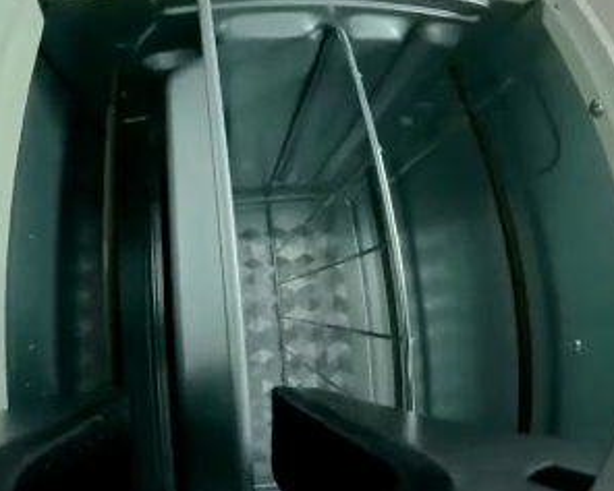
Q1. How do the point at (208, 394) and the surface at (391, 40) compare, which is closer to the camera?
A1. the point at (208, 394)

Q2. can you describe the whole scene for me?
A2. the camera is looking into a dim, box-like space with smooth, shiny walls and a greenish tint. thin metal wires run through the middle, and behind them is a panel with a bumpy, diamond-like pattern. two dark gripper fingers reach in from the bottom of the view.

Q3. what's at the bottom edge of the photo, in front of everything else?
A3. the black gripper fingers

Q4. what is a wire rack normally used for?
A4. holding things up on it

